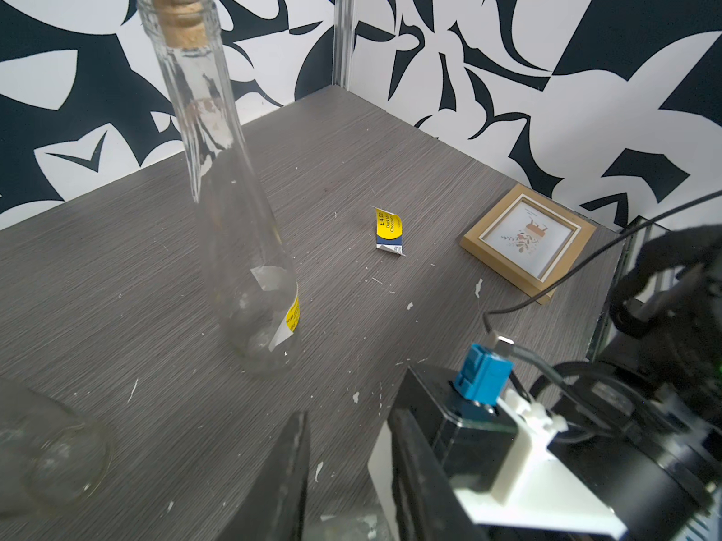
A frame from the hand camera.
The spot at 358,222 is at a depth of 19.8 inches.
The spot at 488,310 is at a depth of 17.2 inches.
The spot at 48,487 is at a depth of 10.4 inches.
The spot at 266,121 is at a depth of 25.5 inches.
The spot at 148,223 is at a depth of 17.6 inches.
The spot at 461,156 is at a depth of 25.6 inches.
